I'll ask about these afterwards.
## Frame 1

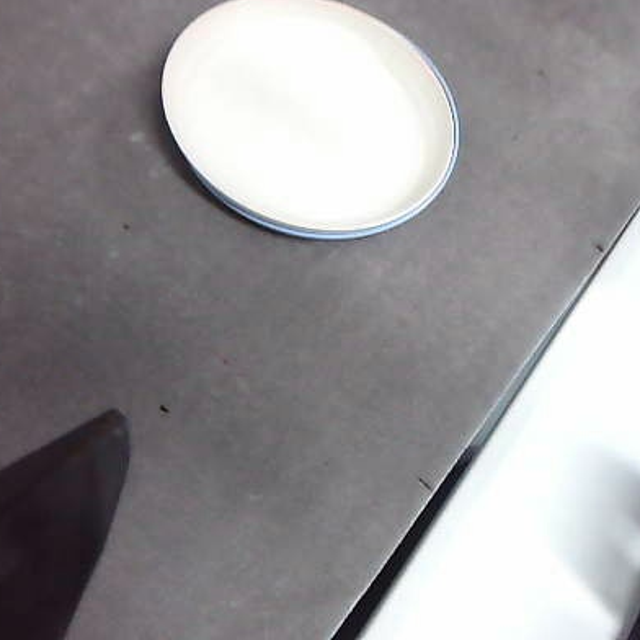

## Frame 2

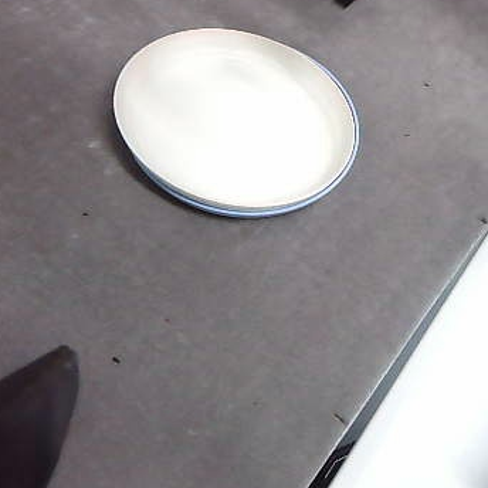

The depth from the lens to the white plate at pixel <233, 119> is 568 millimetres.
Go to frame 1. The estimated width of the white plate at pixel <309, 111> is 213 millimetres.
